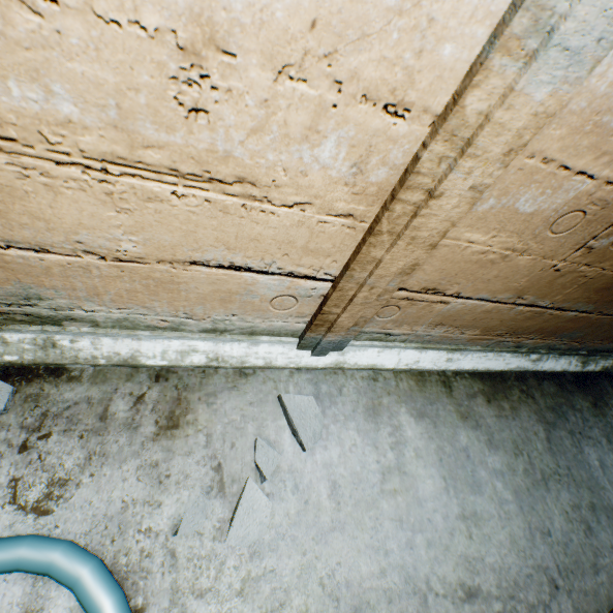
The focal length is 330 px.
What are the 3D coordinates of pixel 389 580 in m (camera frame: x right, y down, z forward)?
(0.34, 1.12, 1.34)

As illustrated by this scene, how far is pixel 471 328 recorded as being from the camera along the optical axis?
1.82 m

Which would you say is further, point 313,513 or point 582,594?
point 582,594

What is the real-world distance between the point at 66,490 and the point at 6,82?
124cm

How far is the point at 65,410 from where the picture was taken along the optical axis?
1309 millimetres

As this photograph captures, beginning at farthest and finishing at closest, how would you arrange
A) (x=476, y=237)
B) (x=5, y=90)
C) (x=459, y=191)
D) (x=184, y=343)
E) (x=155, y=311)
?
(x=184, y=343), (x=155, y=311), (x=476, y=237), (x=459, y=191), (x=5, y=90)

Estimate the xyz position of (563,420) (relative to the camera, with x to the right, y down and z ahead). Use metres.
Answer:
(1.72, 0.76, 2.18)

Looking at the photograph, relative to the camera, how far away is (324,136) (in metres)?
0.81

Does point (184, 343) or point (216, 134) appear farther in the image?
point (184, 343)

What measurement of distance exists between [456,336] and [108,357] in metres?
1.77

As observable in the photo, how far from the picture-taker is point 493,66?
69 cm

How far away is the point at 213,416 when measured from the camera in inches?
58.2

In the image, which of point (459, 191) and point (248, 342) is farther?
point (248, 342)

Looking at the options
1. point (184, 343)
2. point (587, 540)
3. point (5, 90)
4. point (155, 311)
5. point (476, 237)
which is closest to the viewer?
point (5, 90)

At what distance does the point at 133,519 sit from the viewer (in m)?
1.19

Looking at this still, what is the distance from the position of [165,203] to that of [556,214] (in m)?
1.28

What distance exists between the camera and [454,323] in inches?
68.6

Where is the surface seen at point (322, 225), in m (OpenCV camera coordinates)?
(0.05, -0.26, 1.05)

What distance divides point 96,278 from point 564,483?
2.59 meters

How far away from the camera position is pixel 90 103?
27.2 inches

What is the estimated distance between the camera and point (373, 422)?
1.72 meters

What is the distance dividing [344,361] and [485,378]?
1051 millimetres

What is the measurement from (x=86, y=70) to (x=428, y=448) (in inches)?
76.6
